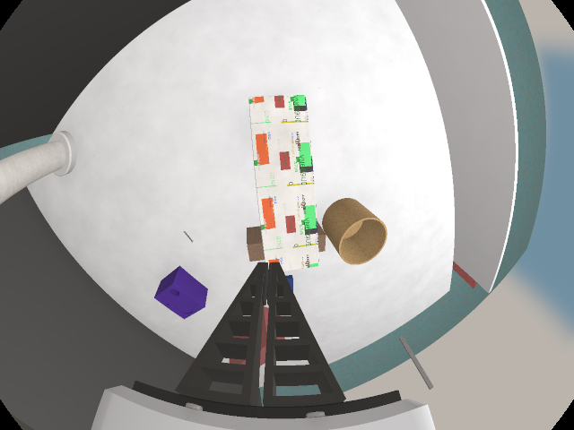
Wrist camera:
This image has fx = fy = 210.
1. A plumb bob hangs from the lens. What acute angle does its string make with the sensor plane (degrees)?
About 63°.
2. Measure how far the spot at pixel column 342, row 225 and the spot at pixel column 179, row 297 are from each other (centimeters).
About 33.3 cm.
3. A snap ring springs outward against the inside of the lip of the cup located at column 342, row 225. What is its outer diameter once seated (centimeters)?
About 8.5 cm.
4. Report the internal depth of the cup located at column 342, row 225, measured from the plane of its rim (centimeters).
About 8.2 cm.
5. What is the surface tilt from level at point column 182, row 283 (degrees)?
About 89°.
